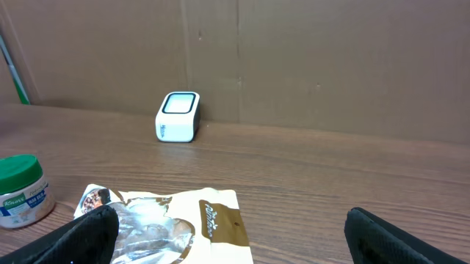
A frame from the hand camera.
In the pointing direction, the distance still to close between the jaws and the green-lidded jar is 181 millimetres.
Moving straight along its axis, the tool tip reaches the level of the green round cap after 197 millimetres.
